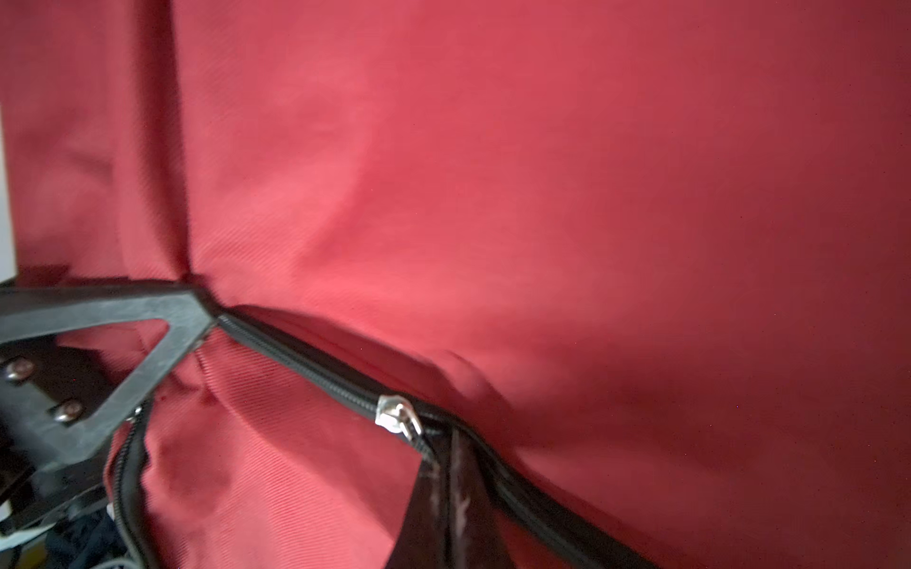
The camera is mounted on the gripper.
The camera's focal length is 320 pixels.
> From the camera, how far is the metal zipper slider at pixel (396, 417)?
9.8 centimetres.
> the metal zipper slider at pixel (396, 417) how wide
1.5 centimetres.
